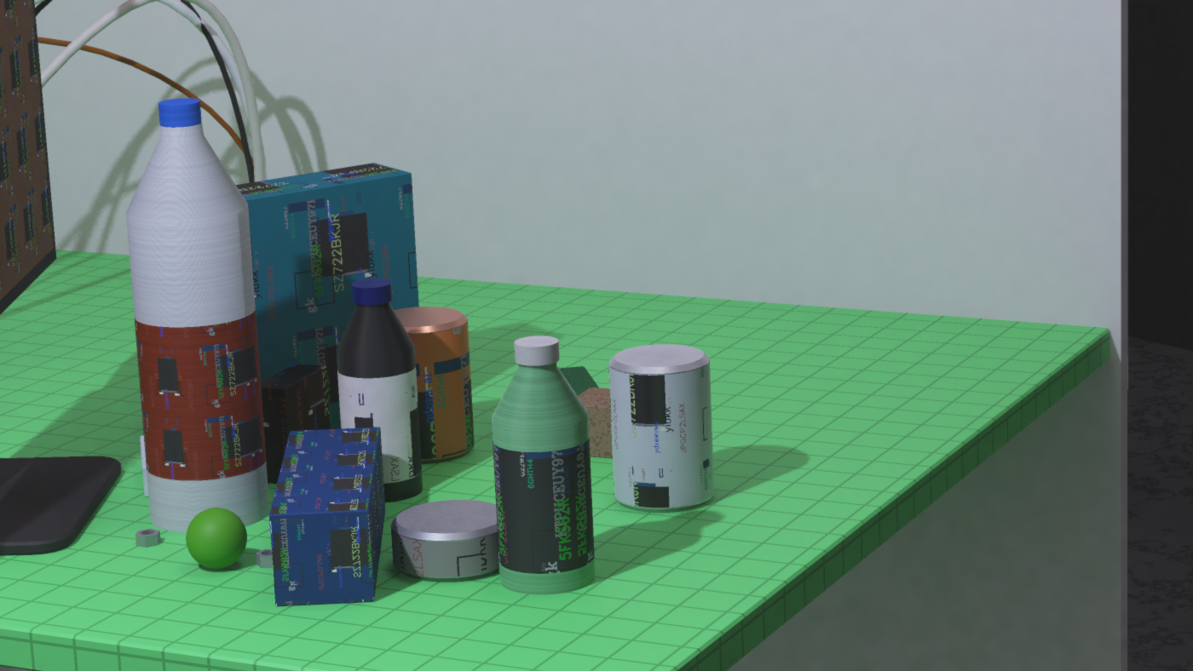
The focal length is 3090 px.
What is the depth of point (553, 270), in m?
2.961
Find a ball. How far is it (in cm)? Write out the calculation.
Location: (216, 537)
Opposite edges: (216, 507), (216, 568)
Size in the image = 568 - 507 = 61 px
Real size ≈ 4.2 cm
Depth = focal length · real size / size in the image = 3090 · 4.2 / 61 = 212.8 cm
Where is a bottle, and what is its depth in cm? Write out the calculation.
Location: (382, 385)
Opposite edges: (339, 392), (417, 388)
Size in the image = √((417 - 339)² + (392 - 388)²) = 78 px
Real size ≈ 5.8 cm
Depth = focal length · real size / size in the image = 3090 · 5.8 / 78 = 229.8 cm
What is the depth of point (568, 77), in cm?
290.4
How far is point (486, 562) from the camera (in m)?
2.122
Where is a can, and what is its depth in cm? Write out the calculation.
Location: (661, 427)
Opposite edges: (658, 344), (665, 512)
Size in the image = √((665 - 658)² + (512 - 344)²) = 168 px
Real size ≈ 12.4 cm
Depth = focal length · real size / size in the image = 3090 · 12.4 / 168 = 228.1 cm
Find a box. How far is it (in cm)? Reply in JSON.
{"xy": [328, 517], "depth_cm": 207.0}
